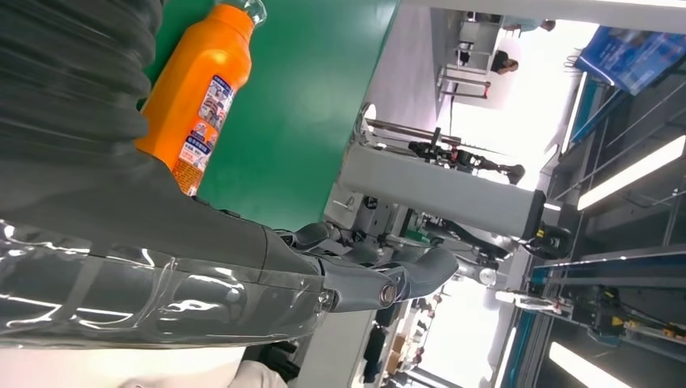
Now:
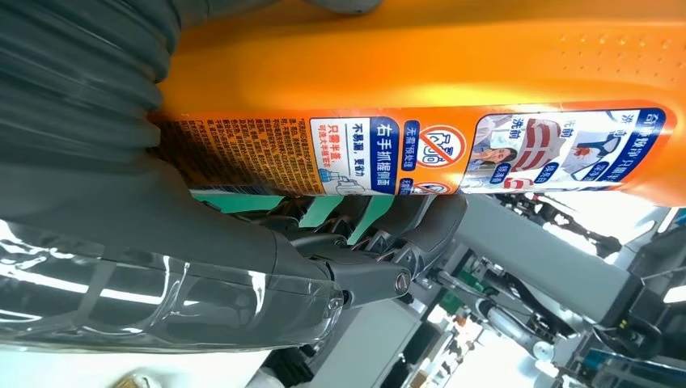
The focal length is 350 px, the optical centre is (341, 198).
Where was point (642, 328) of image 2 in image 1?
[556, 233]
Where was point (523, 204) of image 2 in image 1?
[442, 156]
